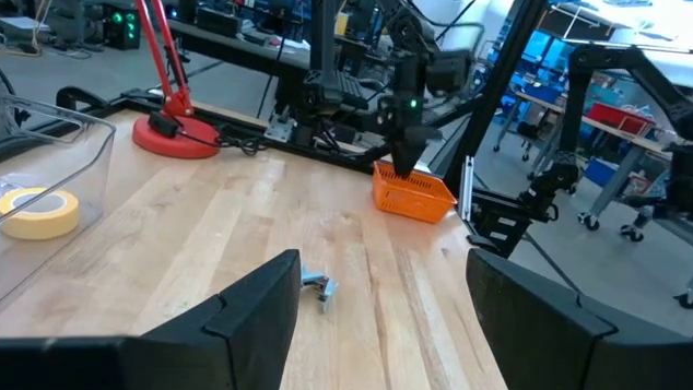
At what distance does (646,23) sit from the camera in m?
4.140

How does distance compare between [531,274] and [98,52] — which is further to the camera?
[98,52]

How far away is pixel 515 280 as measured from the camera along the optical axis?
80 mm

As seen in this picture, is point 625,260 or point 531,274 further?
point 625,260

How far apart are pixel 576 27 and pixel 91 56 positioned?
18.950 feet

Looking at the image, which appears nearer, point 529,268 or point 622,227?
point 529,268

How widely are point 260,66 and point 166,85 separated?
0.465 meters

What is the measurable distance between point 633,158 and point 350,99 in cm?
368.2

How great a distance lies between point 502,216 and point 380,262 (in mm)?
493

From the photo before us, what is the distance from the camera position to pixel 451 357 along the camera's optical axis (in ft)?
1.268

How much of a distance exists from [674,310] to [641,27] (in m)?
3.471

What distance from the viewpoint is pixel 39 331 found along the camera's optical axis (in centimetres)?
27.8

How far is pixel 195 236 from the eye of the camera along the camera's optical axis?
0.439 metres

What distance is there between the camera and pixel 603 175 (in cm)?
387.5

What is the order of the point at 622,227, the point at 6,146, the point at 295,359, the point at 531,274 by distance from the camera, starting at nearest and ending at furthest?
1. the point at 531,274
2. the point at 295,359
3. the point at 6,146
4. the point at 622,227

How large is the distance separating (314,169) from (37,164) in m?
0.435

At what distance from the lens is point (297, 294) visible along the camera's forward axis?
0.336ft

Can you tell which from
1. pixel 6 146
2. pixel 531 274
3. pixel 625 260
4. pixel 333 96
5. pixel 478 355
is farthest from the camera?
pixel 625 260

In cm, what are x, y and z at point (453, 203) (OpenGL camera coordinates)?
(19.9, -1.6, -65.8)

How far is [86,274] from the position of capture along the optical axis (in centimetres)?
33.8

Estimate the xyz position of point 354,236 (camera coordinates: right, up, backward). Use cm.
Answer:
(1.3, -6.5, -55.3)

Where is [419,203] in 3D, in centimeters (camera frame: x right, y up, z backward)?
(13.6, -1.7, -66.1)

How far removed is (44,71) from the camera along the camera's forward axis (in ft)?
9.794
